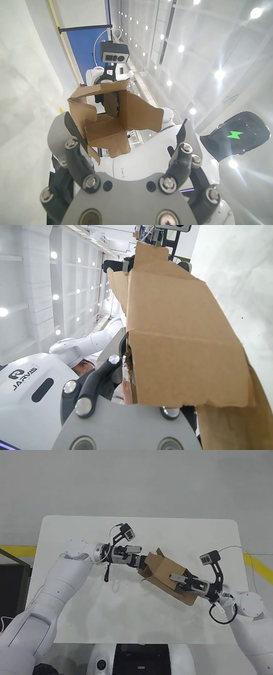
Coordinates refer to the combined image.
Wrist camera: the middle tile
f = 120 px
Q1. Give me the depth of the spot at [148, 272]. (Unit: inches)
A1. about 4.2 inches

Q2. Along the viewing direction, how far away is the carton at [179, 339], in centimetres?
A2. about 6.6 centimetres

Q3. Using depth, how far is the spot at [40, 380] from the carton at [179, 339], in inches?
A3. about 15.1 inches

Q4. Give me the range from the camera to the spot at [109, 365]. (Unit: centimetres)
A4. about 8.2 centimetres

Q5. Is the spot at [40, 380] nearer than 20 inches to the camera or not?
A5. yes

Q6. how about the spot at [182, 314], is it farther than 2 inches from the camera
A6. yes

